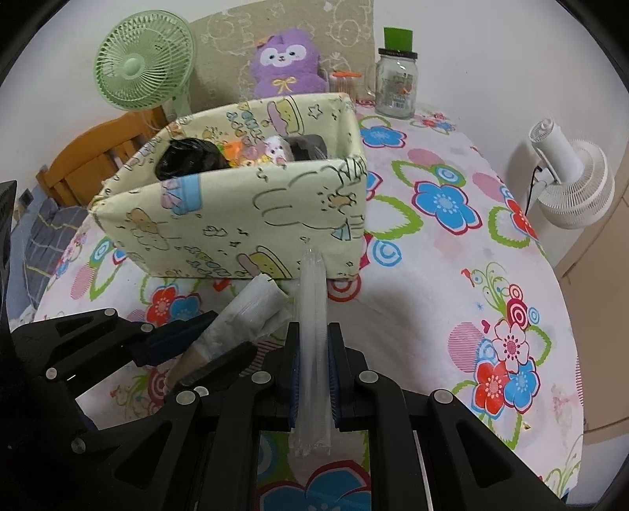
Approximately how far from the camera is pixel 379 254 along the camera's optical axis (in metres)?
0.191

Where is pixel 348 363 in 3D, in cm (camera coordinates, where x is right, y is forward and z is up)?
(1.4, 8.7, -3.6)

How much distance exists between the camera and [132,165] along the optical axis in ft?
0.509

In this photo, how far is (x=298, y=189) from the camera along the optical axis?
0.357ft

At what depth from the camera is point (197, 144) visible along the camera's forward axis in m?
0.110

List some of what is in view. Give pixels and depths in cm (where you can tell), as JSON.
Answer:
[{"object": "floral tablecloth", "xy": [452, 283], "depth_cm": 16.9}, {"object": "flat clear plastic sleeve", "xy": [313, 314]}]

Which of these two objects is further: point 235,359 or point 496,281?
point 496,281

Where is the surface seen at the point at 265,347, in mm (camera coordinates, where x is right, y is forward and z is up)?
(-30, 148, -50)

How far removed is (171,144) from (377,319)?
0.562ft

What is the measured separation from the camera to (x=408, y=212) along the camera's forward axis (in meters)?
0.217

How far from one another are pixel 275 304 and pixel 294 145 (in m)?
0.128

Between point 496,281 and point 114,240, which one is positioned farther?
point 496,281

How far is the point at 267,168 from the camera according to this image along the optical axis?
103 mm

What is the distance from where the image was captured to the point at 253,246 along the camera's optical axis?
0.146 meters

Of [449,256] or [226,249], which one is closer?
[226,249]

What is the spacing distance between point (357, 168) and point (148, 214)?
0.394 feet

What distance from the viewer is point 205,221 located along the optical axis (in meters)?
0.126

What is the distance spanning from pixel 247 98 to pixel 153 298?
52.9 cm
